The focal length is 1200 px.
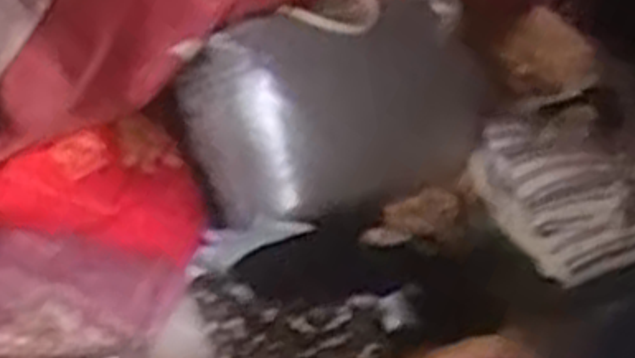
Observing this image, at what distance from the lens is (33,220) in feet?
4.595

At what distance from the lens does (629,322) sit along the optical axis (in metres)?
1.421

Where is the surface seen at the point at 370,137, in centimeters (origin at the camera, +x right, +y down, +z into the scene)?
(6.6, -5.1, 149.8)

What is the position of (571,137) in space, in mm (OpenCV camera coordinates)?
(327, -53, 1552)

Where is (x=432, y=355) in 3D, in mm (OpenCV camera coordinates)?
(124, 189, 1277)

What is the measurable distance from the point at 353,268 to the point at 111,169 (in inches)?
12.41

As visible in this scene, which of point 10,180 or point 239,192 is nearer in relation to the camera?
point 10,180

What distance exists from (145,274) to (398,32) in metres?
0.428

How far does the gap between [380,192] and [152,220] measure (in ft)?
0.924

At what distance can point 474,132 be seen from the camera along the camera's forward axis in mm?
1545

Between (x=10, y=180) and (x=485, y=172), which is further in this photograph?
(x=485, y=172)

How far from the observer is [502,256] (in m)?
1.471

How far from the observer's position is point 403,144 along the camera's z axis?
151.5 cm

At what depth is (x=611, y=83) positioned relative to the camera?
179.1 centimetres

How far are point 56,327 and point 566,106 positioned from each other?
71.6 centimetres

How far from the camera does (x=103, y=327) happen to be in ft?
4.694

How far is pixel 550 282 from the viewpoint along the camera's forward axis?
4.804 ft

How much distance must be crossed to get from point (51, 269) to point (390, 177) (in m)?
0.429

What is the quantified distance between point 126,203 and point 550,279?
52.4 centimetres

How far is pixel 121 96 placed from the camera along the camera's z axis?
1.467 metres
